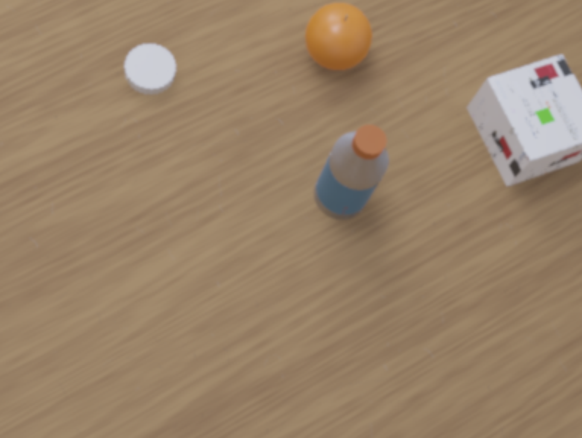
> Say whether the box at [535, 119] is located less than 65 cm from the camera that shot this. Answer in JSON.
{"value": false}
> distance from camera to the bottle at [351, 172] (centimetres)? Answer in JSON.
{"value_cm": 102.0}
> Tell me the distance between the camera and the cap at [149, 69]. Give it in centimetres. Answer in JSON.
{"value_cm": 112.6}
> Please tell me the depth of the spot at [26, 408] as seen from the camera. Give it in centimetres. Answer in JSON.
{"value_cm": 99.3}
